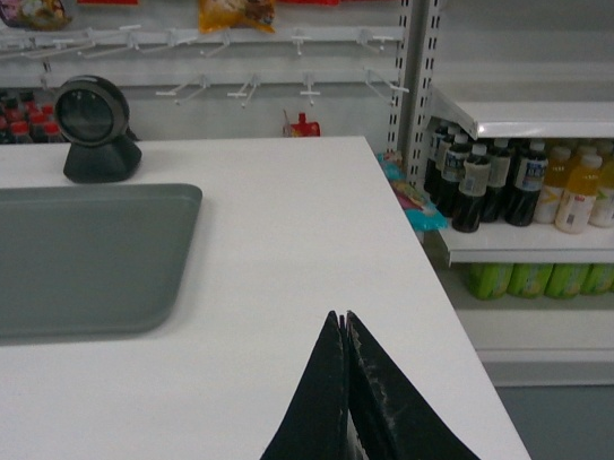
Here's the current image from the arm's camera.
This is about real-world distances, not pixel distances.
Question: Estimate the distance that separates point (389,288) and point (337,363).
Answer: Approximately 35.5 cm.

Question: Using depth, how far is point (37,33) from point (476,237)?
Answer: ~114.3 cm

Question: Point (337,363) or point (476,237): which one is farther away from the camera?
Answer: Point (476,237), by depth.

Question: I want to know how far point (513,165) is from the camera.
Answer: Looks like 107.4 cm.

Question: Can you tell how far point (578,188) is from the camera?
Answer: About 104.5 cm.

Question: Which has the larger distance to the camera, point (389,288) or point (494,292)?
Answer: point (494,292)

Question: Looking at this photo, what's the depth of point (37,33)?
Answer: Maybe 104.0 cm.

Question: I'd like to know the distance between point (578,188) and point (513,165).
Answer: That's roughly 14.8 cm.

